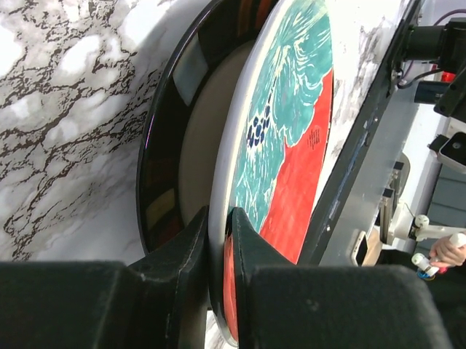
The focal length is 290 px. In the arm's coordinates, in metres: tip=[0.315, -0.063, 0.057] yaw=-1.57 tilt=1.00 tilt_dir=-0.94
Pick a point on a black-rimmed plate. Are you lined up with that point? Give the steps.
Black-rimmed plate: at (191, 156)
Spot straight below the gripper: (190, 201)
Offset right in the image ≈ 0.001 m
Offset up in the image ≈ 0.027 m
Image right, in the arm's axes = (cos(yaw), sin(yaw)) = (cos(-1.57), sin(-1.57)) = (0.001, -1.000)
Image up, in the arm's axes = (-sin(yaw), cos(yaw)) = (1.000, 0.001)
Move = offset right × image right + offset up × image up = 0.001 × (0.001, -1.000) + 0.027 × (1.000, 0.001) = (0.027, -0.001) m
Target = tip + move = (0.315, -0.063) + (0.027, -0.001) = (0.342, -0.064) m
Length of the move = √(0.027² + (-0.001)²) = 0.027 m
Lined up (within 0.02 m)? 0.027 ≥ 0.02, so no
